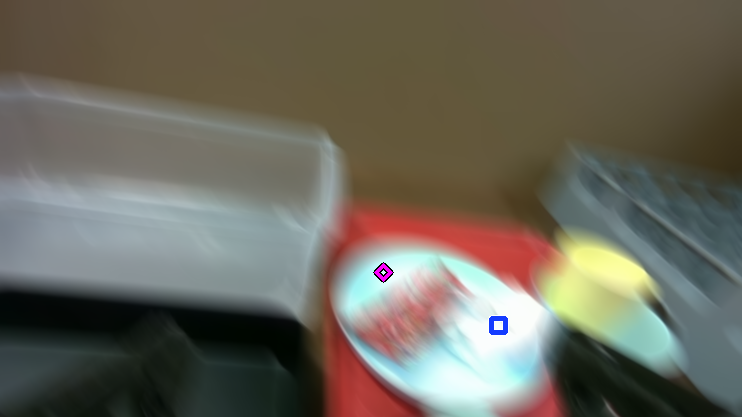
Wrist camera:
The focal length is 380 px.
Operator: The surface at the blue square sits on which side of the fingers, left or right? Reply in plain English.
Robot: With respect to the fingers, the surface at the blue square is located on the right.
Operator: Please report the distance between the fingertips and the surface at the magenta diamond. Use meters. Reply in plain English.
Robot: Measured from the fingertips, the surface at the magenta diamond is 0.290 m away.
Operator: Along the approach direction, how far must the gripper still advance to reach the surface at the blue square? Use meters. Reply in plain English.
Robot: The gripper's remaining advance to be level with the surface at the blue square is 0.164 m.
